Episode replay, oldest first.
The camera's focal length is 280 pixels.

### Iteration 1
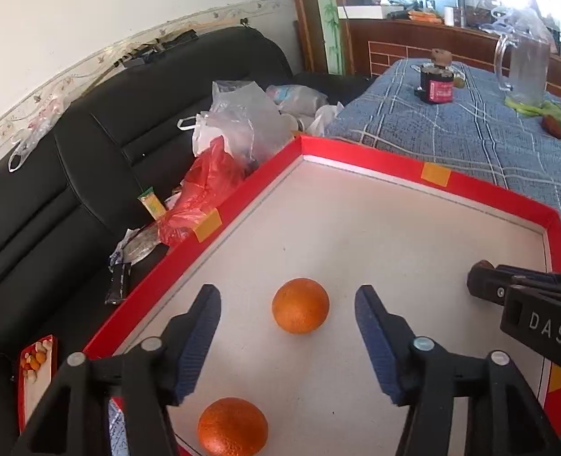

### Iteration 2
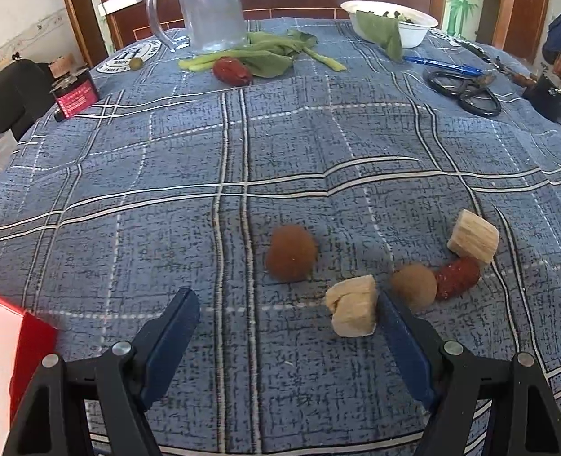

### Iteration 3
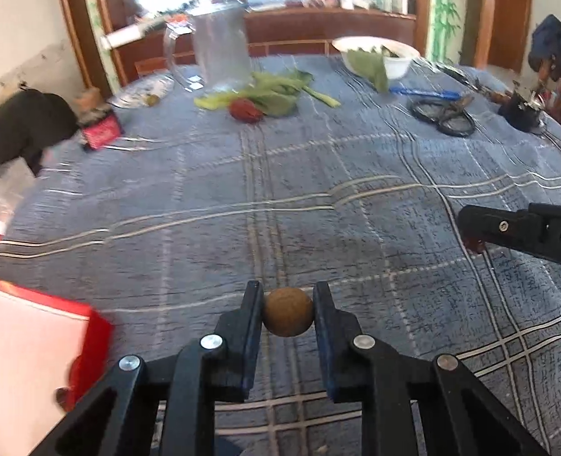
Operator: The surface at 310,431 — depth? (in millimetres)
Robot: Approximately 110 mm
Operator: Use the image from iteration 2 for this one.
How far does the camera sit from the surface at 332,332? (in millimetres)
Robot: Approximately 112 mm
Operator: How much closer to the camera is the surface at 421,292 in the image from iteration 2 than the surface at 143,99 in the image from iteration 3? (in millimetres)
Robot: 294 mm
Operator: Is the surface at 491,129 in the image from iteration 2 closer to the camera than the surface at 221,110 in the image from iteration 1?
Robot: Yes
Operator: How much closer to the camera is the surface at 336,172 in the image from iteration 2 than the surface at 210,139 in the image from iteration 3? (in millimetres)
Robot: 126 mm
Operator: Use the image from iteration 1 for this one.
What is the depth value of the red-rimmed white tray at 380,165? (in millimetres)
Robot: Approximately 225 mm
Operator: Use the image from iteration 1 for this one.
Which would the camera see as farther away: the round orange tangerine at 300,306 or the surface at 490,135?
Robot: The surface at 490,135
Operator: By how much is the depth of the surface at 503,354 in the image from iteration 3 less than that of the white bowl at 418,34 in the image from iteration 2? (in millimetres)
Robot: 160 mm
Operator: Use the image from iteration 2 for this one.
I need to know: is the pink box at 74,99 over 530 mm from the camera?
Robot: No
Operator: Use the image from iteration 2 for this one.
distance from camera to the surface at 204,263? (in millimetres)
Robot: Approximately 135 mm
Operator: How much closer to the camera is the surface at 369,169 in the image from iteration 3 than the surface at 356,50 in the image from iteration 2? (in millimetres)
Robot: 67 mm
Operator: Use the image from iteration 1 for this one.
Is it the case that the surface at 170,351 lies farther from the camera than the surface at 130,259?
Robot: No
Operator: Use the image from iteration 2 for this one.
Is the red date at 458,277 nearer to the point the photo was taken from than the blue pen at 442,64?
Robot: Yes
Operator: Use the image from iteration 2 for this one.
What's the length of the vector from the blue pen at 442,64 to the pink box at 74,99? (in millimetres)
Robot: Approximately 459 mm
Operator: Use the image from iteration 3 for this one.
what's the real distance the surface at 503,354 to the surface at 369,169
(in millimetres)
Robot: Approximately 181 mm
